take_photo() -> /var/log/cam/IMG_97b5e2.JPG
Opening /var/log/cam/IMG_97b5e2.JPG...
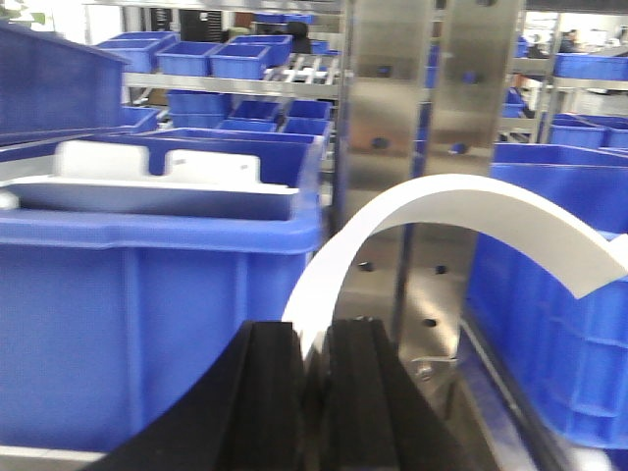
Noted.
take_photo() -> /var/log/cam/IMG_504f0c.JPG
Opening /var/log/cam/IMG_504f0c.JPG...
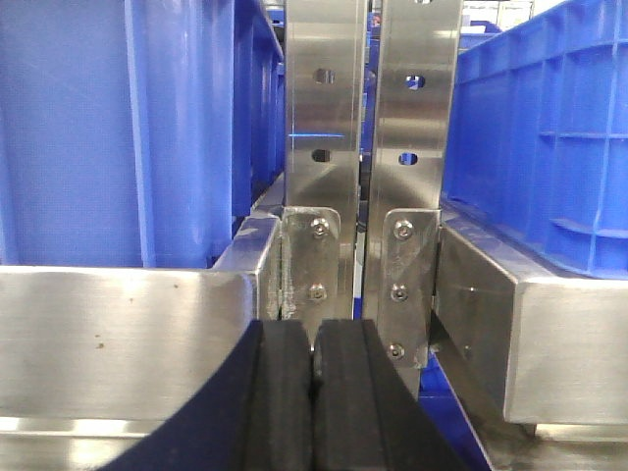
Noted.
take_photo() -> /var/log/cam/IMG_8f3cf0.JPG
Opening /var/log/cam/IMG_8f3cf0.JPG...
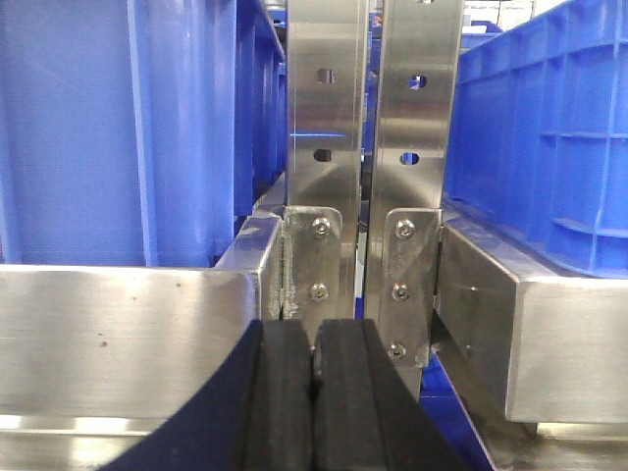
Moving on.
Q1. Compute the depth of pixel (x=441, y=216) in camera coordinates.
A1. approximately 347 millimeters

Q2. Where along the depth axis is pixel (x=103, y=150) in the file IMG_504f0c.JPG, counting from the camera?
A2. approximately 235 millimeters

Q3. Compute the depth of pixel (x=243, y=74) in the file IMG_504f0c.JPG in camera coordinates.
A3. approximately 320 millimeters

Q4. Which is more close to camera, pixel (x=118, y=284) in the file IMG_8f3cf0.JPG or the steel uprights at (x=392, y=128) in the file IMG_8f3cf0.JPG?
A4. pixel (x=118, y=284) in the file IMG_8f3cf0.JPG

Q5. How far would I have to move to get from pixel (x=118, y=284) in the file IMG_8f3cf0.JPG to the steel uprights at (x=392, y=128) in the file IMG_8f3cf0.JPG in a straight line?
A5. approximately 201 millimeters

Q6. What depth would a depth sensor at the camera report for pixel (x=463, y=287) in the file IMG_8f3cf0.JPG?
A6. approximately 304 millimeters

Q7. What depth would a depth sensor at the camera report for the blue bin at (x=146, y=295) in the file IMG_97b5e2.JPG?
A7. approximately 297 millimeters

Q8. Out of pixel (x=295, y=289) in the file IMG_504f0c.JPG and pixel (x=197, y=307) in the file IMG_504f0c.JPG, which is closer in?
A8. pixel (x=197, y=307) in the file IMG_504f0c.JPG

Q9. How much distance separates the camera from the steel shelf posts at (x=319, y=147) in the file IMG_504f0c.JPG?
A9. approximately 319 millimeters

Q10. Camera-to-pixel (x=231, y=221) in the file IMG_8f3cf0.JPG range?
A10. approximately 268 millimeters

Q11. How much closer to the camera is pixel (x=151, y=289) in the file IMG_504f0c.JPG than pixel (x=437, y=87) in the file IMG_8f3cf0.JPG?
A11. 104 millimeters

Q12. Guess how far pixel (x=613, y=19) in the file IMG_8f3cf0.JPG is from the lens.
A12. approximately 277 millimeters

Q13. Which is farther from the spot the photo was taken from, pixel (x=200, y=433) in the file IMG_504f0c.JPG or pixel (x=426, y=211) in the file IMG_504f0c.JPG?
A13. pixel (x=426, y=211) in the file IMG_504f0c.JPG

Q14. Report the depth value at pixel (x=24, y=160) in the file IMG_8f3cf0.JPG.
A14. approximately 234 millimeters

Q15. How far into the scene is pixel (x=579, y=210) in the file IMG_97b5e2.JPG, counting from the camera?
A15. approximately 735 millimeters

